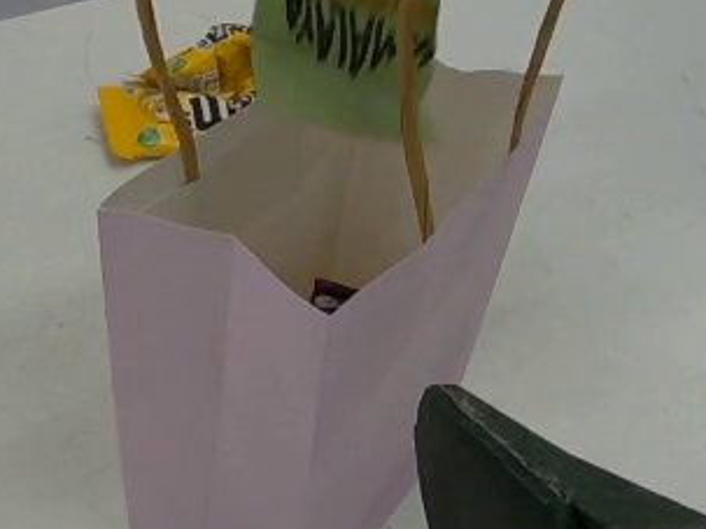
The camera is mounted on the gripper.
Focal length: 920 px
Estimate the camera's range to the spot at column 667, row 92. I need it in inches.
28.3 in
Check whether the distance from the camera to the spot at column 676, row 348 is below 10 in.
nope
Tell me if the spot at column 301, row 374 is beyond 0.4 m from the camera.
nope
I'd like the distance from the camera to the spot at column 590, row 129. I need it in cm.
67.4 cm
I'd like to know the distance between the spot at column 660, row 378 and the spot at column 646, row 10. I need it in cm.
40.0 cm
